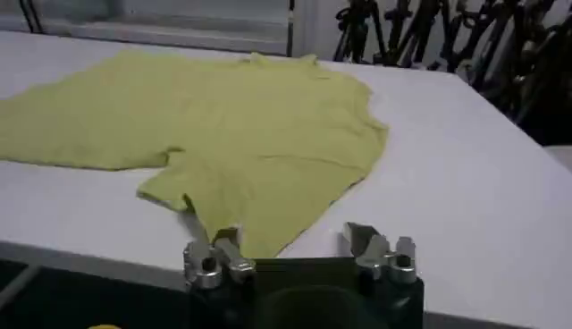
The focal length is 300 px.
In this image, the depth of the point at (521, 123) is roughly 1182 mm.
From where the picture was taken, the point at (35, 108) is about 392 mm away.
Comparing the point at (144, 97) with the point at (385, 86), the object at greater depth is the point at (385, 86).
